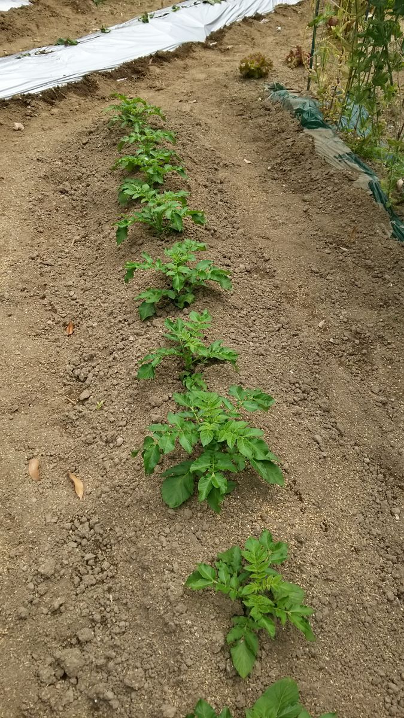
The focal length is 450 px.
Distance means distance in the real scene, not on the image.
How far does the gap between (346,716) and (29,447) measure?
1887 mm

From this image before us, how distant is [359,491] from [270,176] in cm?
318

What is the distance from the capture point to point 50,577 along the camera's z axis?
1.98 m

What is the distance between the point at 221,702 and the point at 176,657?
0.21m

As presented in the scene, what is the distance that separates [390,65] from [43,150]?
3307 millimetres

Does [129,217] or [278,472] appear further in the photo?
[129,217]

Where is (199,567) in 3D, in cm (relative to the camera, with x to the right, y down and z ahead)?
(-1, 80, 174)

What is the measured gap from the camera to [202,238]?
11.4ft

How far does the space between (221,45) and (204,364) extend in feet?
22.0

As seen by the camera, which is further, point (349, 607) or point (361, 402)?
point (361, 402)

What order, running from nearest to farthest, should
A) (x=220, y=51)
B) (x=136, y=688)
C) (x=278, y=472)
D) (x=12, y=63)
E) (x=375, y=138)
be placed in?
(x=136, y=688)
(x=278, y=472)
(x=375, y=138)
(x=12, y=63)
(x=220, y=51)

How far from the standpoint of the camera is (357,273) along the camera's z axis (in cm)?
337

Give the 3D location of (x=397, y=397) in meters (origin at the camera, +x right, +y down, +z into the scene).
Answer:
(1.16, 0.23, 2.70)

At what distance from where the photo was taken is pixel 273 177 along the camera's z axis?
4.34m

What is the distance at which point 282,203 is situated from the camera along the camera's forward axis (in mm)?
4047

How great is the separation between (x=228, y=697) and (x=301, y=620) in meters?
0.38

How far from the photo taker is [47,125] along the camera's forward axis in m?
5.26

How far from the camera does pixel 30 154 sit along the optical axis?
15.3 ft

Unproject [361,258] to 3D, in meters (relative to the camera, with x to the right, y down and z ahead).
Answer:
(1.21, -0.77, 3.45)

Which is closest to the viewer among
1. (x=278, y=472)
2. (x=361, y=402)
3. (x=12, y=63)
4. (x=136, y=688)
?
(x=136, y=688)

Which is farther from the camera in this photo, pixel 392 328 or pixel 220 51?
pixel 220 51

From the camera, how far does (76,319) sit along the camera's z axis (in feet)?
10.5

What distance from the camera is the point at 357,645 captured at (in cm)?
180
